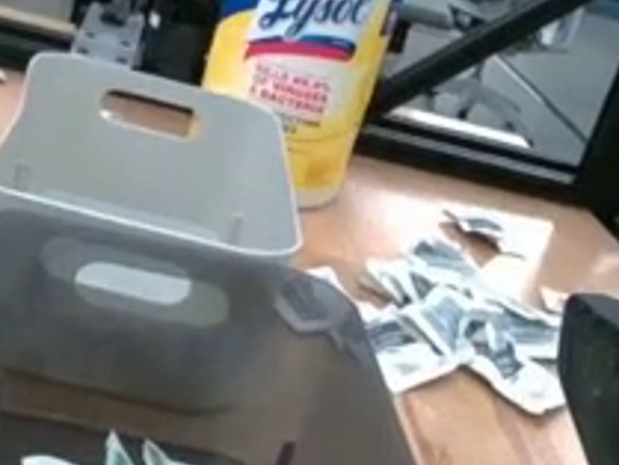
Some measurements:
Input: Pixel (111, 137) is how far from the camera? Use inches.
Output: 20.8 inches.
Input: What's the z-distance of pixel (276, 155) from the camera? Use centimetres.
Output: Roughly 46.6 centimetres from the viewpoint.
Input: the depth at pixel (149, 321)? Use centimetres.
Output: It's roughly 35.7 centimetres from the lens.
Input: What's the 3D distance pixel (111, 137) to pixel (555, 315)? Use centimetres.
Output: About 28.2 centimetres apart.
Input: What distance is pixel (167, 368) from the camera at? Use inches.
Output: Its depth is about 14.4 inches.
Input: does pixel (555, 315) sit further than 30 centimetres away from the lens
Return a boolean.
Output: true
